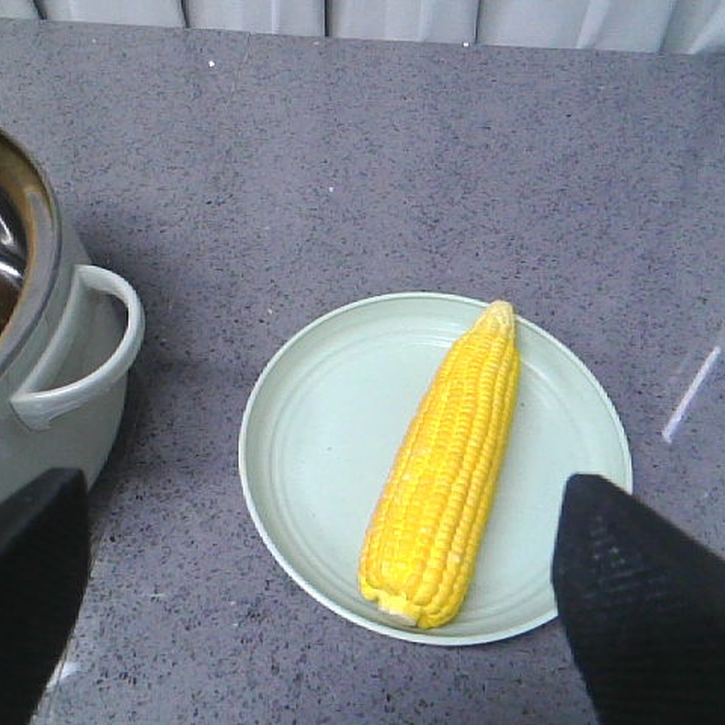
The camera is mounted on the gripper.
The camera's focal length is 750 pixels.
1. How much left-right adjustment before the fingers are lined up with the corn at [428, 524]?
right: 4.2 cm
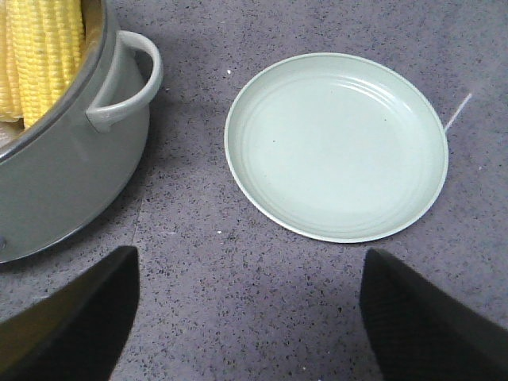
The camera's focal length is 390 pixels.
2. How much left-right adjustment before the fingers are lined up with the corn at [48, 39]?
left: 13.5 cm
